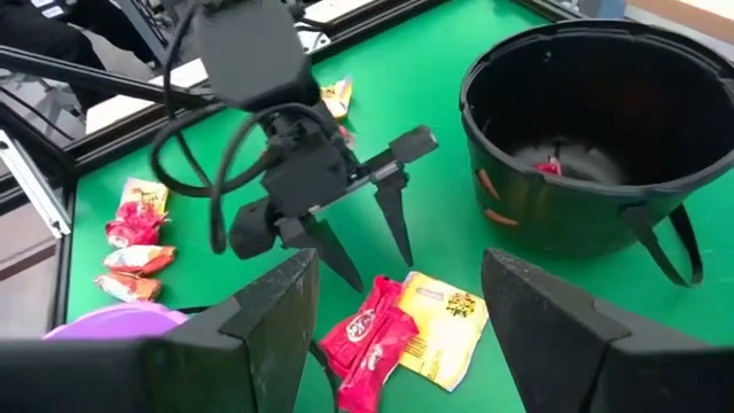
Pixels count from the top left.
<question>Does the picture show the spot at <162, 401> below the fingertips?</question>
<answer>yes</answer>
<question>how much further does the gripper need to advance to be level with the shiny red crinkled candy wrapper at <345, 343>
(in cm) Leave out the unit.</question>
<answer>15.3</answer>
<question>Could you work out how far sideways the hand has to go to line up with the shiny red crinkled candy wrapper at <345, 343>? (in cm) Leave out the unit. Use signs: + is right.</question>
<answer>-2.7</answer>
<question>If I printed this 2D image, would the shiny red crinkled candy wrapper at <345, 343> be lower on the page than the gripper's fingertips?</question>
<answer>yes</answer>
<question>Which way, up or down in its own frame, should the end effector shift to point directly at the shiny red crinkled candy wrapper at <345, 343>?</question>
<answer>down</answer>
